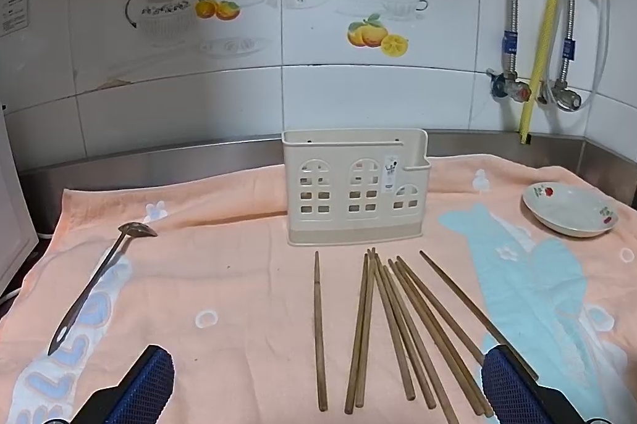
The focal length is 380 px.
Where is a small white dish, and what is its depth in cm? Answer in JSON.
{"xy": [569, 210], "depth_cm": 59.8}
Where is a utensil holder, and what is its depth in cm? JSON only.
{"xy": [356, 189], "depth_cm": 48.0}
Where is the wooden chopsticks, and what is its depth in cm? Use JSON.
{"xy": [396, 329], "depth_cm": 37.3}
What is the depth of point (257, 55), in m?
0.508
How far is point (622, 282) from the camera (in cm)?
42.3
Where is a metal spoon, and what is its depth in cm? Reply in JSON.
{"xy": [85, 293], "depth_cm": 38.9}
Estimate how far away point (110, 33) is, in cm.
43.4
